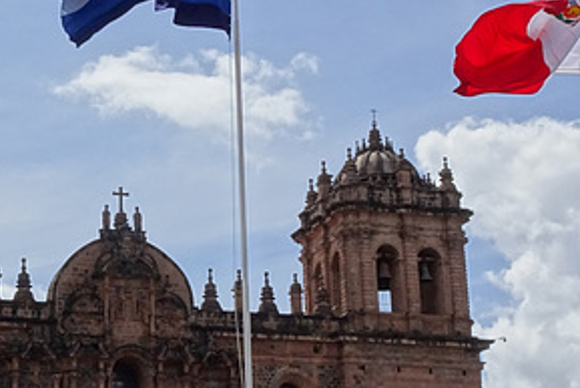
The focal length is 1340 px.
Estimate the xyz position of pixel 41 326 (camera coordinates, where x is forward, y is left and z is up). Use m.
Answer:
(43.22, 8.11, -4.32)

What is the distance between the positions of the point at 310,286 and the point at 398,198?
18.2ft

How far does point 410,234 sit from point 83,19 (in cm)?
2964

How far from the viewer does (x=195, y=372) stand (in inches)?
1740

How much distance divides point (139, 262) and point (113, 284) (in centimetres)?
116

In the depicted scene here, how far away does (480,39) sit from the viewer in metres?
21.1

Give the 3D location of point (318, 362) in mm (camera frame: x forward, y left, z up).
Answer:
(46419, -965, -5821)

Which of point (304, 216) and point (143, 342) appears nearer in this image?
point (143, 342)

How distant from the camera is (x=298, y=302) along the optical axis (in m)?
49.1

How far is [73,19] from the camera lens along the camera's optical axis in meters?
20.7

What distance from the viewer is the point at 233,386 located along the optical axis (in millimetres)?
44849

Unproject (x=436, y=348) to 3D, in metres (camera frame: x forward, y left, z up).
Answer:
(47.81, -5.15, -5.46)

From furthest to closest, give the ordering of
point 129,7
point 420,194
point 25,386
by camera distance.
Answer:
point 420,194 > point 25,386 > point 129,7

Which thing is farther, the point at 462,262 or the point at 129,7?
the point at 462,262

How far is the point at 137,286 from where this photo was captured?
44.2 m

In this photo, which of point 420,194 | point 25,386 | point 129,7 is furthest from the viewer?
point 420,194

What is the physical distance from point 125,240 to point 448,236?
1236cm

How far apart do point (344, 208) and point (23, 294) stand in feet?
39.9

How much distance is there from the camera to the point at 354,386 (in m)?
46.2

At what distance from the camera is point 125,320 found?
4386 cm

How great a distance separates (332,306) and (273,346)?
179 inches

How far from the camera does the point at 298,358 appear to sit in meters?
46.1
